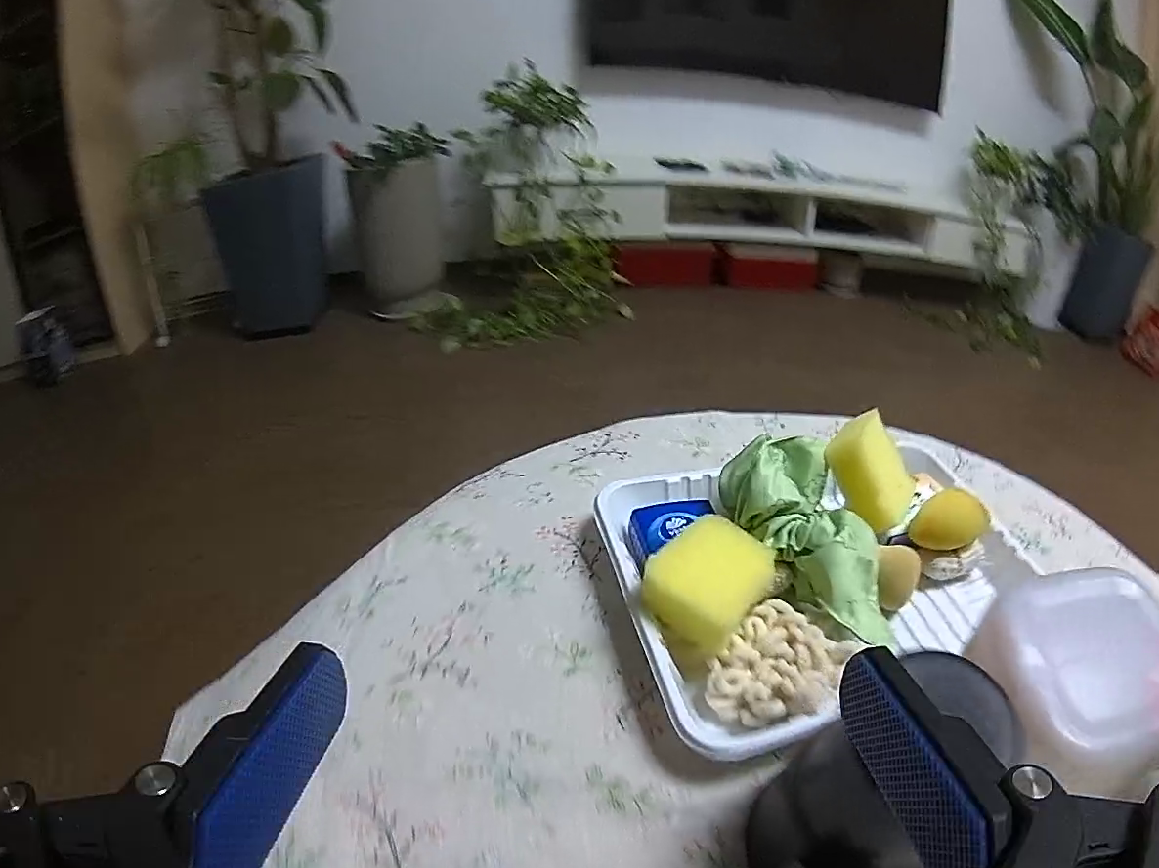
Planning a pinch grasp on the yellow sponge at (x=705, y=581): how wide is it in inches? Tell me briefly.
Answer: Looks like 2 inches.
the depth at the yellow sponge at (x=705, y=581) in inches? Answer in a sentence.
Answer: The depth is 11 inches.
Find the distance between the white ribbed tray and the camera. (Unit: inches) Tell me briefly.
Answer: Roughly 13 inches.
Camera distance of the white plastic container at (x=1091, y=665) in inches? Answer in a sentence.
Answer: The camera is 6 inches from the white plastic container at (x=1091, y=665).
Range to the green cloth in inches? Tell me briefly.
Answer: 13 inches, roughly.
